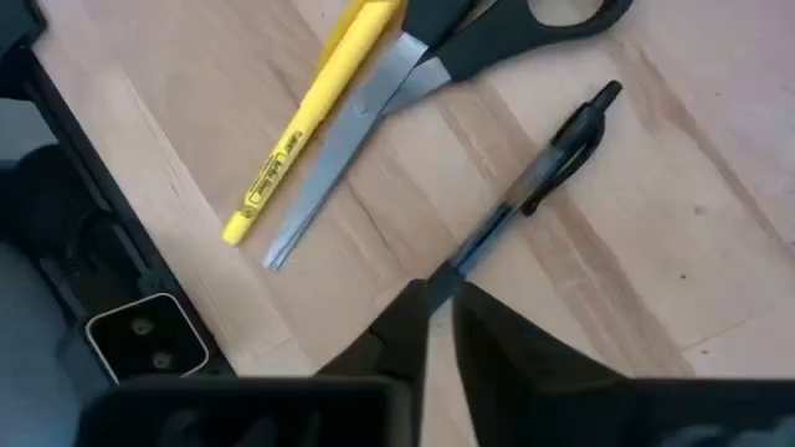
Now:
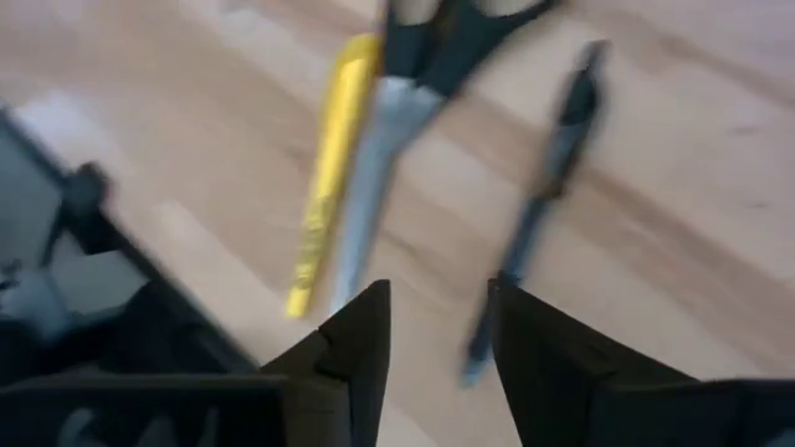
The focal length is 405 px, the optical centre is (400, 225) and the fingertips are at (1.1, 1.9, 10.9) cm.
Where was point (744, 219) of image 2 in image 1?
[668, 284]
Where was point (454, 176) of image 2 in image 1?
[436, 156]
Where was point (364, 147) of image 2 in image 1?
[358, 93]
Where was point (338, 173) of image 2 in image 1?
[321, 111]
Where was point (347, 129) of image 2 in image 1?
[347, 70]
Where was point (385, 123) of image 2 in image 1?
[389, 78]
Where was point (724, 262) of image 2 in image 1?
[639, 315]
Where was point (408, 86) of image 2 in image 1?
[423, 52]
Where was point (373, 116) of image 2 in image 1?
[378, 66]
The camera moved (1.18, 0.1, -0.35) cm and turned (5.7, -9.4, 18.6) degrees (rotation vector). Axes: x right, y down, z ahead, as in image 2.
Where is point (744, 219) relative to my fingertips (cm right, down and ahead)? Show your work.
Match in image 1: (668, 284)
Lens distortion: small
Without the rotation = (668, 284) rotated by (-5.7, 9.4, -18.6) degrees = (792, 222)
Shift in x = 792 - 744 = 48 px
Pixels from centre = 792 - 400 = 392 px
Depth = (focal length · move right - pixels from centre · move ahead) / shift = (405 · 1.18 - 392 · (-0.35)) / 48 = (477.9 - (-137.2)) / 48 = 615.1 / 48 = 12.8 cm
Right of the camera = (x - centre x) · depth / focal length = (744 - 400) · 12.8 / 405 = 10.9 cm
Down from the camera = (y - centre y) · depth / focal length = (219 - 225) · 12.8 / 405 = -0.2 cm
Offset = (right, down, depth) - fingertips = (10.9, -0.2, 12.8) - (1.1, 1.9, 10.9) = (9.8, -2.1, 1.9) cm
Between the fingers? no
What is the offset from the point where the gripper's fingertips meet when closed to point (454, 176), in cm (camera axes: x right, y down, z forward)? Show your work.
Match in image 1: (436, 156)
Lens distortion: small
Without the rotation = (436, 156) rotated by (-5.7, 9.4, -18.6) degrees = (485, 176)
Shift in x = 485 - 454 = 31 px
Pixels from centre = 485 - 400 = 85 px
Depth = (focal length · move right - pixels from centre · move ahead) / shift = (405 · 1.18 - 85 · (-0.35)) / 31 = (477.9 - (-29.75)) / 31 = 507.65 / 31 = 16.4 cm
Right of the camera = (x - centre x) · depth / focal length = (454 - 400) · 16.4 / 405 = 2.2 cm
Down from the camera = (y - centre y) · depth / focal length = (176 - 225) · 16.4 / 405 = -2.0 cm
Offset = (right, down, depth) - fingertips = (2.2, -2.0, 16.4) - (1.1, 1.9, 10.9) = (1.1, -3.9, 5.5) cm
Between the fingers? no
